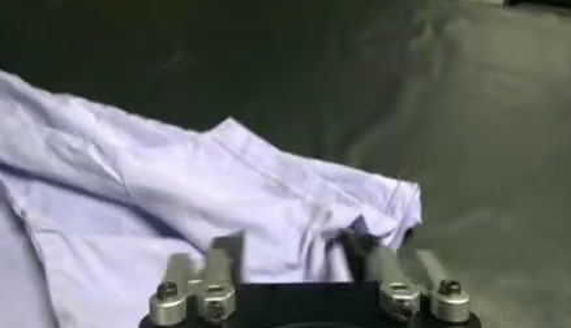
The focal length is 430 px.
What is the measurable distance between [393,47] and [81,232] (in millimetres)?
334

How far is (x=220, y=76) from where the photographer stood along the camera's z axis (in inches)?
16.15

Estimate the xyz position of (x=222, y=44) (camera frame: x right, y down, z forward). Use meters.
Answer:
(-0.067, -0.126, 0.446)

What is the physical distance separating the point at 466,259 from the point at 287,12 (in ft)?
1.11

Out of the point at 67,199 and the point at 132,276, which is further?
the point at 67,199

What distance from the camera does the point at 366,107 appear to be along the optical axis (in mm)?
375

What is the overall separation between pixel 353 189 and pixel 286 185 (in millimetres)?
46

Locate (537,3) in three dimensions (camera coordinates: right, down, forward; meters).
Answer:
(1.198, -0.764, 2.019)

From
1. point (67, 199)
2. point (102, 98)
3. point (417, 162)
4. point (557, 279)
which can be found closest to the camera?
point (557, 279)

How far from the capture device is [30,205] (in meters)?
0.29

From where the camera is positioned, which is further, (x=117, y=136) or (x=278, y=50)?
(x=278, y=50)

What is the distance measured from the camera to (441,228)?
0.952 feet

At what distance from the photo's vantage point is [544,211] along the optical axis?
29.8 centimetres

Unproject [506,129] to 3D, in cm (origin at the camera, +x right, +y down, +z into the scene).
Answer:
(18.0, -2.8, 35.3)

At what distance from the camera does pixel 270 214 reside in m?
0.28

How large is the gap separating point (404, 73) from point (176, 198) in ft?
0.81

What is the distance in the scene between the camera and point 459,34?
0.45 meters

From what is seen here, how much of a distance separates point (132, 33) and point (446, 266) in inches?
15.50

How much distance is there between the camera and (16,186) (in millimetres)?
301

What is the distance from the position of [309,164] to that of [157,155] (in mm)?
110

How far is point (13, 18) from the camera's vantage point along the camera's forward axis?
19.50 inches

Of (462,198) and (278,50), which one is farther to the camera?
(278,50)

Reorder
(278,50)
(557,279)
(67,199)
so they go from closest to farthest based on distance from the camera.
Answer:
(557,279), (67,199), (278,50)
